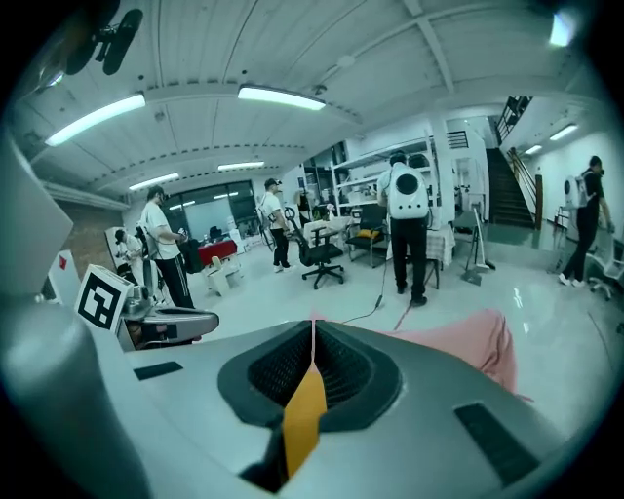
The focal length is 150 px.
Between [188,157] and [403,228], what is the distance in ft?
13.09

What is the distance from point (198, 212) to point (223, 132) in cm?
301.4

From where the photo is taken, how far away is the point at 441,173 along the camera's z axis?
1.79 metres

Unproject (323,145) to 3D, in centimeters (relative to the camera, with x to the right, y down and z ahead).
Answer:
(25.7, -282.2, 351.5)

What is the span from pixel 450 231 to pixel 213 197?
234.56 inches

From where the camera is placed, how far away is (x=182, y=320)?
137 millimetres

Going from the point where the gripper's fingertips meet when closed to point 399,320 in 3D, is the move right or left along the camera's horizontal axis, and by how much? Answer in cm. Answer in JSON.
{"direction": "right", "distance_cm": 79.9}

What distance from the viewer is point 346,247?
3128 millimetres

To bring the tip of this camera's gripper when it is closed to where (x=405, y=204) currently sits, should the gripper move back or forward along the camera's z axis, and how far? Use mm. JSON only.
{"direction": "forward", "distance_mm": 920}

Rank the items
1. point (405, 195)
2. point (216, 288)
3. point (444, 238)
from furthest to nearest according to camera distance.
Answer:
point (216, 288), point (444, 238), point (405, 195)

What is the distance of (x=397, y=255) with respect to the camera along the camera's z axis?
4.656 feet

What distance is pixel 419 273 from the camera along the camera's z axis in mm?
1224

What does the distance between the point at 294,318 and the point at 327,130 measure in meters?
3.88

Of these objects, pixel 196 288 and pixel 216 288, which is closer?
pixel 216 288

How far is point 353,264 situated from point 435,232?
134.7cm

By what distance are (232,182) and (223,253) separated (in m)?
3.45

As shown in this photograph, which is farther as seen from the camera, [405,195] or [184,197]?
[184,197]

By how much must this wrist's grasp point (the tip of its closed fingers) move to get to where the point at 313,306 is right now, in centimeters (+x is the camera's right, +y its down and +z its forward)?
(0.4, 59.6, 152.0)

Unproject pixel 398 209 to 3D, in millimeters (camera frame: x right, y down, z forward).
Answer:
(682, -329, 1077)

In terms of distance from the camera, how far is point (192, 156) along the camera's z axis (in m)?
2.28

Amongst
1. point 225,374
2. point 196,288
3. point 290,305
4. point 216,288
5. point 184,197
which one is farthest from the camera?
point 184,197

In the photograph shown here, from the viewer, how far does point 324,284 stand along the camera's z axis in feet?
6.69

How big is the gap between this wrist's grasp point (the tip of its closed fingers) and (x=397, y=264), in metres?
1.61

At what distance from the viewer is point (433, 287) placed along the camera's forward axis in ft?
4.69

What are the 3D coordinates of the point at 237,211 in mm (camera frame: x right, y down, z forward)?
(-2667, -1360, 4753)

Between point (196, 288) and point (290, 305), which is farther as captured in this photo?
point (196, 288)

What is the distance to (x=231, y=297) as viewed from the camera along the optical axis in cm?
206.1
